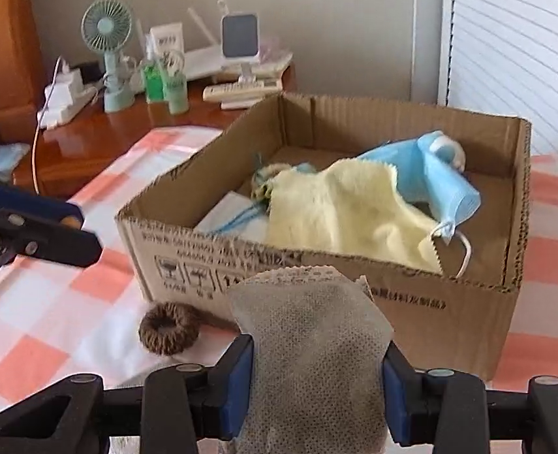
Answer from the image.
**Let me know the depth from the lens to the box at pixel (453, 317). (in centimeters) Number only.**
24

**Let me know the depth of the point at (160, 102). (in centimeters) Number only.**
87

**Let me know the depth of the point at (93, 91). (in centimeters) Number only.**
91

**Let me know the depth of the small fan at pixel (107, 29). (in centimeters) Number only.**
80

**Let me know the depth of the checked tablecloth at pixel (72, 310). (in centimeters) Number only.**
36

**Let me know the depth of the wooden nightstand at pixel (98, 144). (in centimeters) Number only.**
76

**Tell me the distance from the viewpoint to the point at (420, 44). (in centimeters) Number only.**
100

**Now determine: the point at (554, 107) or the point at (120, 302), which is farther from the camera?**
point at (554, 107)

